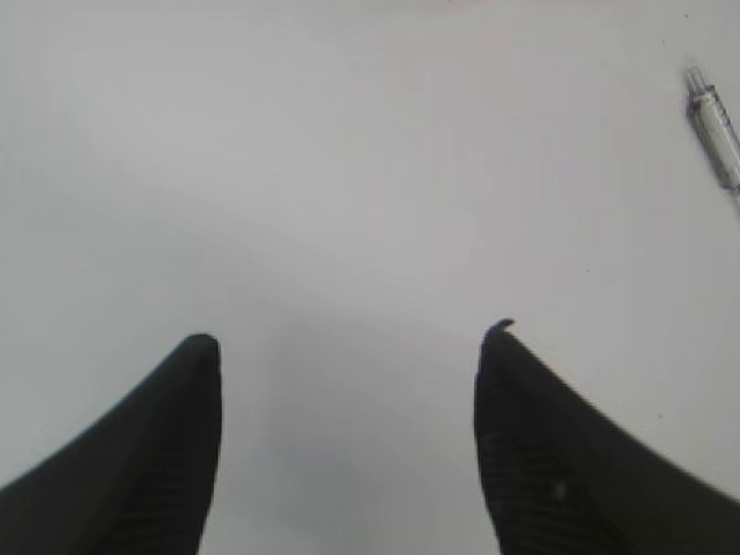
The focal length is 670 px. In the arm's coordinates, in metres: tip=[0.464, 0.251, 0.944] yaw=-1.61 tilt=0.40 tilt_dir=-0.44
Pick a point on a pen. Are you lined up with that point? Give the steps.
Pen: pixel (707, 113)
Going straight down, the gripper lands at: (277, 275)
Error right in the picture ≈ 0.201 m
Error up in the picture ≈ 0.076 m
Picture right, in the arm's axes = (cos(yaw), sin(yaw)) = (cos(-1.61), sin(-1.61)) = (-0.039, -0.999)
Picture up, in the arm's axes = (-sin(yaw), cos(yaw)) = (0.999, -0.039)
Move = error right × picture right + error up × picture up = 0.201 × (-0.039, -0.999) + 0.076 × (0.999, -0.039) = (0.068, -0.204) m
Goal = tip + move = (0.464, 0.251) + (0.068, -0.204) = (0.532, 0.047) m
Length of the move = √(0.068² + (-0.204)²) = 0.215 m
Lined up (within 0.02 m)? 0.215 ≥ 0.02, so no
